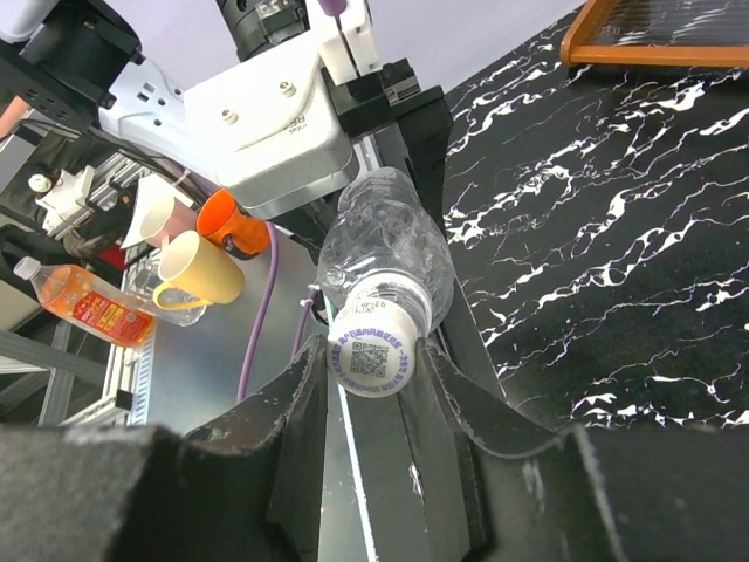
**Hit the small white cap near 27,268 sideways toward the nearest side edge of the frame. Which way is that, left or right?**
left

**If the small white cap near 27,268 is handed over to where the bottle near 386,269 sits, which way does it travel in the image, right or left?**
right

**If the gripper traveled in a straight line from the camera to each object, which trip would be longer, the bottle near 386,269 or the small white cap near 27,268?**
the small white cap

